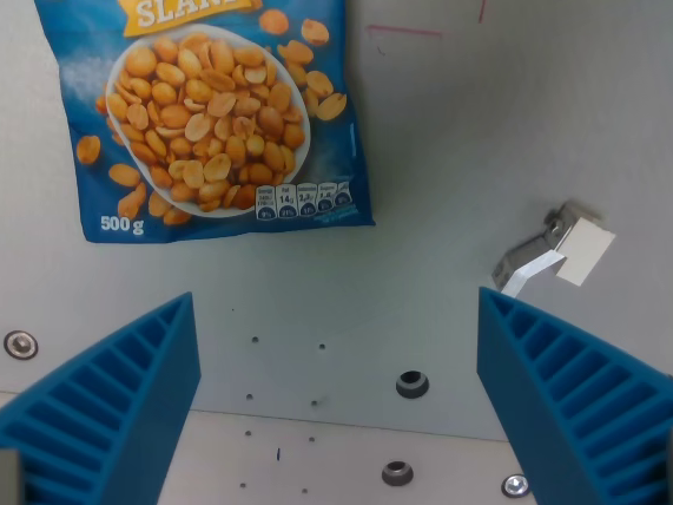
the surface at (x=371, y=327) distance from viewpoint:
0.462 m.
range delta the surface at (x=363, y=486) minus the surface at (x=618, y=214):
0.093 m.
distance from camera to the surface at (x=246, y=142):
0.368 m.
